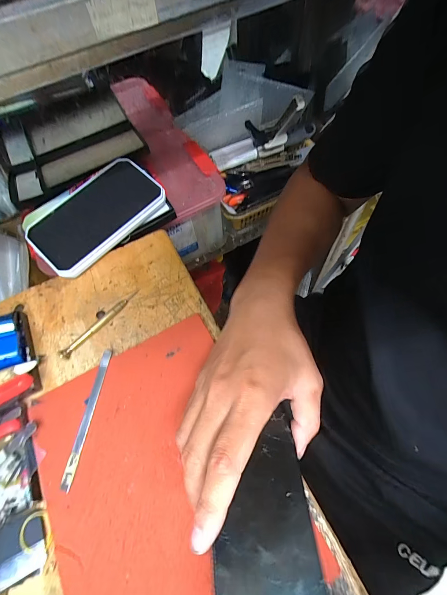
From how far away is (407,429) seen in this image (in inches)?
11.45

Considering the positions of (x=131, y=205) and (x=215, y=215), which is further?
(x=215, y=215)

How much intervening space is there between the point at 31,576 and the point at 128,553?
8.1cm

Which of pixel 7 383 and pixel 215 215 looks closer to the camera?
pixel 7 383

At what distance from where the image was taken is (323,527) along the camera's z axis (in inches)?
9.39

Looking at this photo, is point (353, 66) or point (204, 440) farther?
point (353, 66)

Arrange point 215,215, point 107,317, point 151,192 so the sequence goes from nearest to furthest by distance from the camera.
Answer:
point 107,317, point 151,192, point 215,215

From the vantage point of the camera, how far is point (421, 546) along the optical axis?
1.151 ft

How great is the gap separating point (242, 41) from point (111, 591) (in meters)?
0.76

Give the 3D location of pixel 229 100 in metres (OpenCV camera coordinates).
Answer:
(0.012, -0.359, 0.513)

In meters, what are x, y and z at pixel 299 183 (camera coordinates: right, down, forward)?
(0.092, -0.138, 0.342)

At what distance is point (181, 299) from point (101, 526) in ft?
0.74

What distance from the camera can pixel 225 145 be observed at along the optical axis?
57.7cm

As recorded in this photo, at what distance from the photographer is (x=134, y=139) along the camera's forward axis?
46.9 cm

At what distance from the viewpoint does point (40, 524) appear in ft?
0.81

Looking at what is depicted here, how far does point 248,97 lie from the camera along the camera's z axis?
1.664ft

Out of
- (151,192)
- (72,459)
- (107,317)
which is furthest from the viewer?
(151,192)

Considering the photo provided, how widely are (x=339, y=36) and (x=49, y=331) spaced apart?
685 mm

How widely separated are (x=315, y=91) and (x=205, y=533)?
657mm

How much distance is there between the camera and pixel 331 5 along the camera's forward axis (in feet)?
1.54

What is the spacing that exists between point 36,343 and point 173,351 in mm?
163

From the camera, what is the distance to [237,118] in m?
0.53

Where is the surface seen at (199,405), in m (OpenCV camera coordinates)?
(-0.018, 0.081, 0.210)
